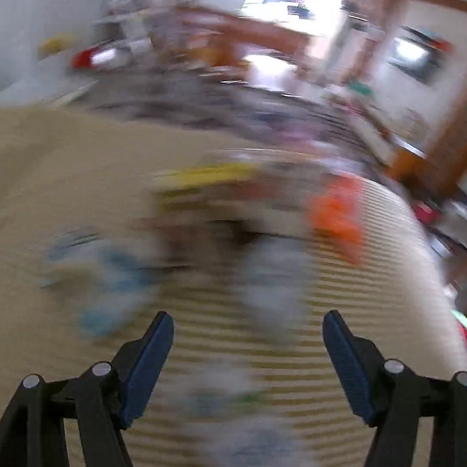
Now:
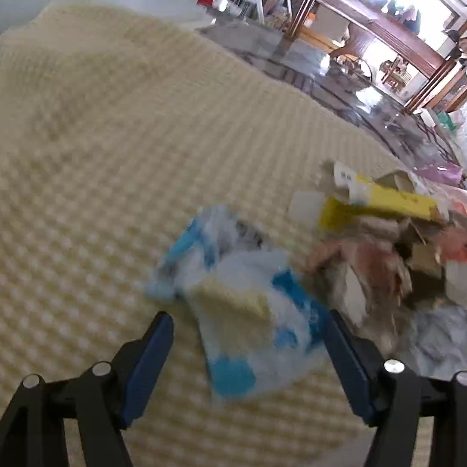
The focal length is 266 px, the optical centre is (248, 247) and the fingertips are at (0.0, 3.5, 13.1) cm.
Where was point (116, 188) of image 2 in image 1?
[24, 239]
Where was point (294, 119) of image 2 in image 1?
[144, 148]
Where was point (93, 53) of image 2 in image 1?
out of view
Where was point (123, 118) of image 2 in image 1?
[23, 191]
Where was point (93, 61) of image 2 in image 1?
out of view
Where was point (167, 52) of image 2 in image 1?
[48, 131]
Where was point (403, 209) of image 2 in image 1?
[203, 181]
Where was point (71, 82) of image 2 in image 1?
out of view
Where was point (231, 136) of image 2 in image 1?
[97, 178]
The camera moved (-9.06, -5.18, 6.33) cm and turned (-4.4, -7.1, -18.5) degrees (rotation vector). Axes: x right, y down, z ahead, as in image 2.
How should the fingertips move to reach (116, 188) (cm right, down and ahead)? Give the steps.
In image 1: (24, 239)
Lens distortion: too large to triangulate
Depth: about 14.4 cm
Right of the camera: about -8.0 cm
Down from the camera: about -3.5 cm
From the fingertips = (right, down, depth) - fingertips = (-8.0, -3.5, 14.4) - (0.0, 3.5, 13.1) = (-8.0, -7.0, 1.3) cm
Would the fingertips close on that exact spot? no
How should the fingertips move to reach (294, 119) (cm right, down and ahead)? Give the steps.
In image 1: (144, 148)
Lens distortion: too large to triangulate
Depth: about 25.0 cm
Right of the camera: about 4.8 cm
Down from the camera: about -13.2 cm
From the fingertips = (right, down, depth) - fingertips = (4.8, -13.2, 25.0) - (0.0, 3.5, 13.1) = (4.8, -16.7, 11.9) cm
Would the fingertips close on that exact spot? no
